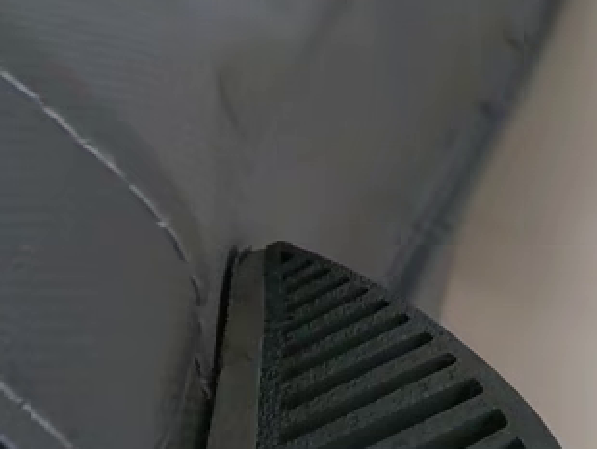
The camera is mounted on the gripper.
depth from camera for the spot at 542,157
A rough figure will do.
The spot at 542,157 sits about 35 centimetres away.
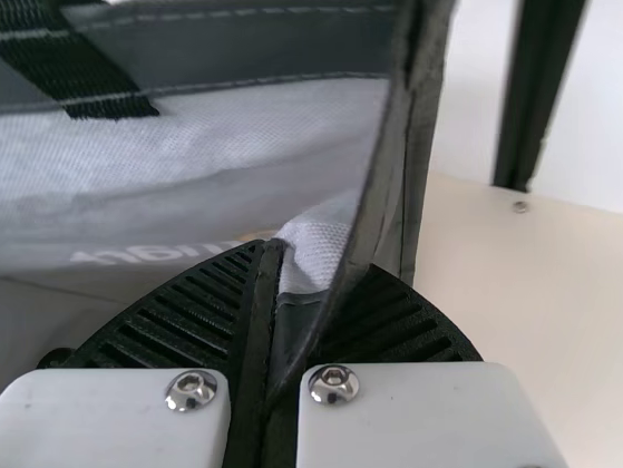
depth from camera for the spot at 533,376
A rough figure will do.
The spot at 533,376 sits about 39 centimetres away.
